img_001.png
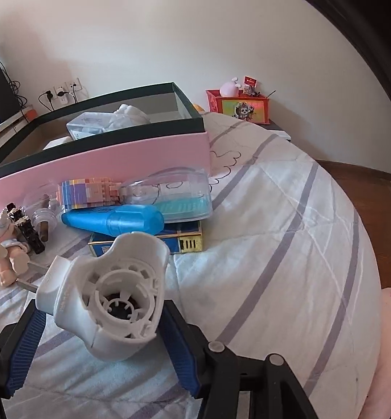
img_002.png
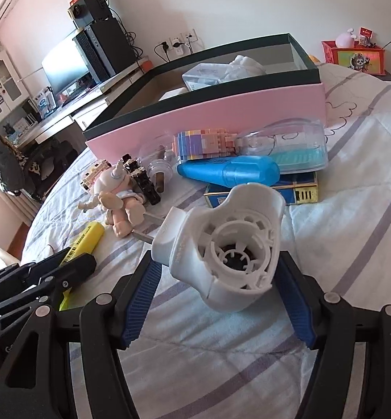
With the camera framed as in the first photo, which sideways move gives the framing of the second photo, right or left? Left
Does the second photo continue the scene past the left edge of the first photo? Yes
